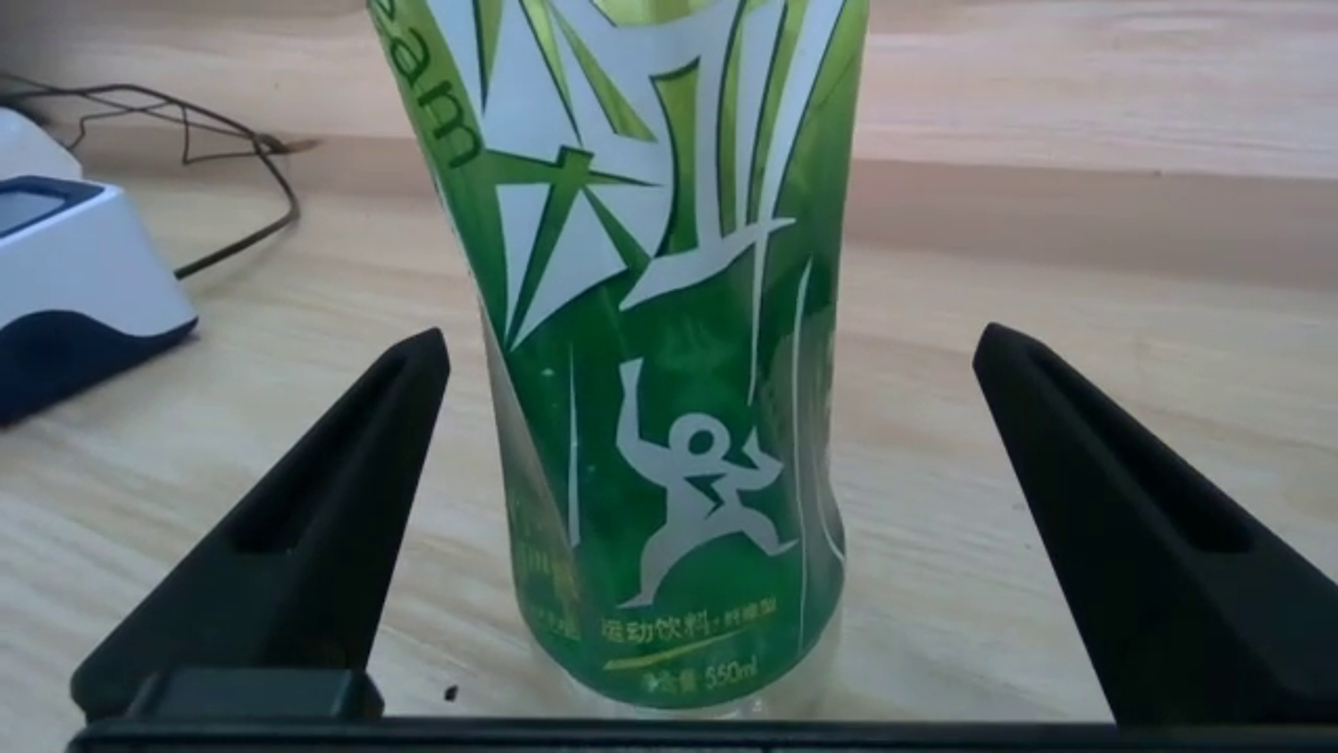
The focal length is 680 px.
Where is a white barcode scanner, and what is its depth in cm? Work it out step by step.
Pixel: (95, 304)
Endpoints: (98, 185), (98, 383)
Span in the image = 383 − 185 = 198 px
Actual span ≈ 7.9 cm
Distance = focal length × actual span ÷ span in the image = 680 × 7.9 ÷ 198 = 27.1 cm
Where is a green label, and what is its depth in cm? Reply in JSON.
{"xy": [653, 563], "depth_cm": 10.3}
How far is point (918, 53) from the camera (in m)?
0.369
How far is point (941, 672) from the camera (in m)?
0.139
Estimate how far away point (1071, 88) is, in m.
0.347
